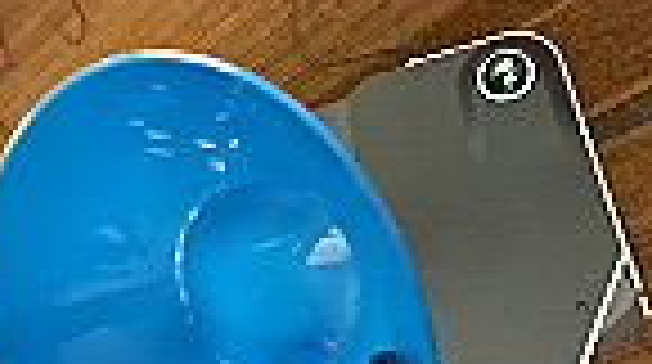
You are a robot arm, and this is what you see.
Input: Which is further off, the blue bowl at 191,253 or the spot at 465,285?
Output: spot at 465,285
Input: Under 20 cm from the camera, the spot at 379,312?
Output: yes
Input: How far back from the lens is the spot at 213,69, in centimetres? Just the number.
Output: 11.8
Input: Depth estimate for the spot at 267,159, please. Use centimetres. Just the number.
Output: 15.7
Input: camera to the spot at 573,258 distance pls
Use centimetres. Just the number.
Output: 35.5
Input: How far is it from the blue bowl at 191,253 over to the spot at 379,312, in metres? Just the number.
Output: 0.093
